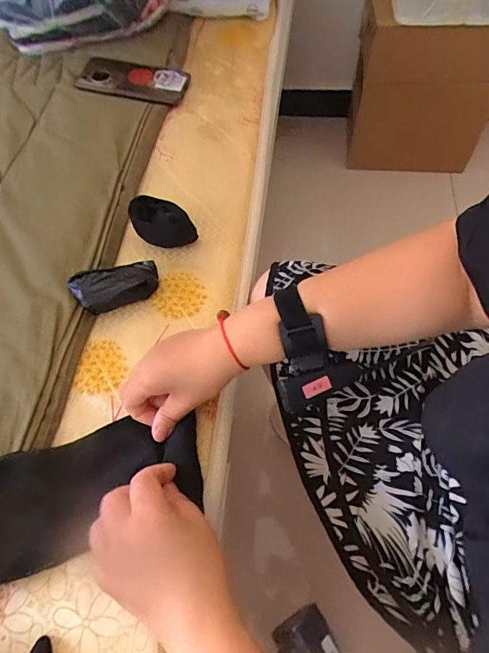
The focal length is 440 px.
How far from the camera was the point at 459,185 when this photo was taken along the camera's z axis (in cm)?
111.1

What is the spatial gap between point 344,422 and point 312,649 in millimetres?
222

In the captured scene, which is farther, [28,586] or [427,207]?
[427,207]

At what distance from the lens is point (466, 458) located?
25.4cm

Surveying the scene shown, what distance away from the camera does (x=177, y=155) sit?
1.978 feet

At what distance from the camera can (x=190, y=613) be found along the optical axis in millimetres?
281

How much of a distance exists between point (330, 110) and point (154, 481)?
1.13 metres

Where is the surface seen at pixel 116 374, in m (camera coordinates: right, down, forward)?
(-0.131, 0.049, 0.452)

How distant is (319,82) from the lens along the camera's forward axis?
111.6cm

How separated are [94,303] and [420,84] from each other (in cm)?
86.6

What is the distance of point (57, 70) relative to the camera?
68.7 cm

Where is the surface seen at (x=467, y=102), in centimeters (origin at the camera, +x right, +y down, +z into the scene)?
(51.7, -51.9, 102.0)

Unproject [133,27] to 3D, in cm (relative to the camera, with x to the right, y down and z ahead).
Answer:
(-17.1, -46.0, 67.7)

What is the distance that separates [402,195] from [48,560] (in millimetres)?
1105

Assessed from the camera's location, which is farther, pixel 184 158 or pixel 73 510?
pixel 184 158

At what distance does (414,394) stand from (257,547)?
0.93 m

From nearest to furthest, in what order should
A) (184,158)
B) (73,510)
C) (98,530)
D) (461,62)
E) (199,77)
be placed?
1. (98,530)
2. (73,510)
3. (184,158)
4. (199,77)
5. (461,62)

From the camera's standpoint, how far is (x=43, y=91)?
66.7cm

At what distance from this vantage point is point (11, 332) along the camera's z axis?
46.2 centimetres

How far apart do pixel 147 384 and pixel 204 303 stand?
0.14m

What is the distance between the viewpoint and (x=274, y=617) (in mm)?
1035

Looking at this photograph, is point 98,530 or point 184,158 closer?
point 98,530

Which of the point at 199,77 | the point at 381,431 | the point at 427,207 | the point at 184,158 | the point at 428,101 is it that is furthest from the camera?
the point at 427,207
